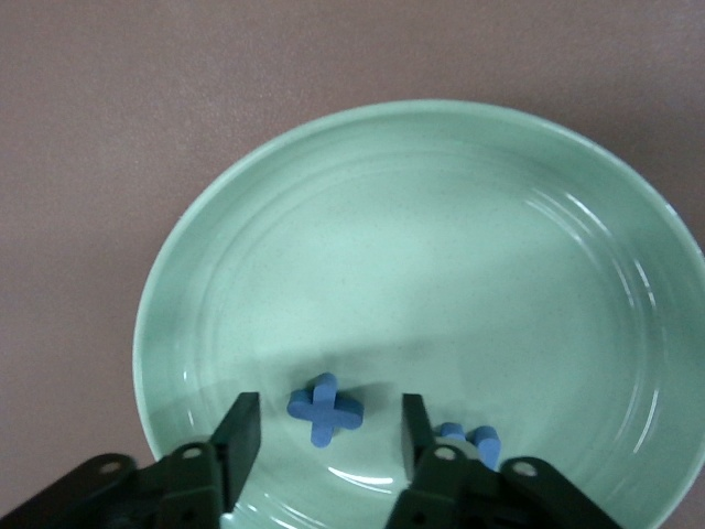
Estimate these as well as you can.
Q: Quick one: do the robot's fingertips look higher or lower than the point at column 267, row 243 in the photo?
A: lower
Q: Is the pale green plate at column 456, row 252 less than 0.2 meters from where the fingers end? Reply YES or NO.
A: YES
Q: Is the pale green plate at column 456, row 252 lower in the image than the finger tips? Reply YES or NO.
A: NO
